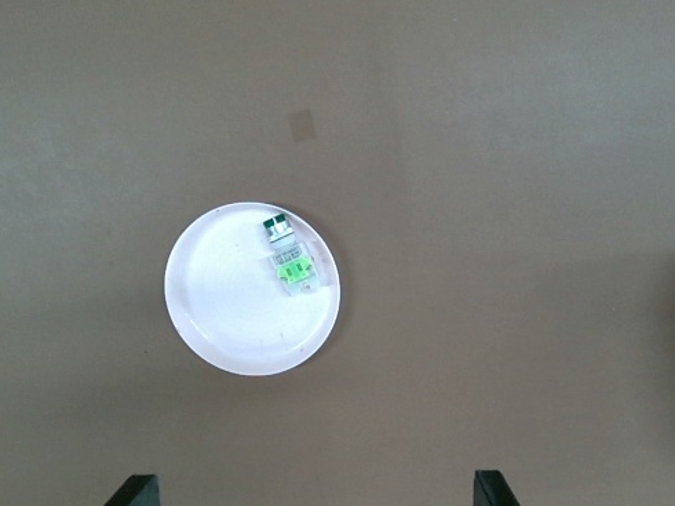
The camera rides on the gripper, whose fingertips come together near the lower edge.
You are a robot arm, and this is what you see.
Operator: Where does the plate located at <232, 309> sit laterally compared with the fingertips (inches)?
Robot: Left by 4.8in.
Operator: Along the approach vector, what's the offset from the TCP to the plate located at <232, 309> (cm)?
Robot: Around 41.5cm.
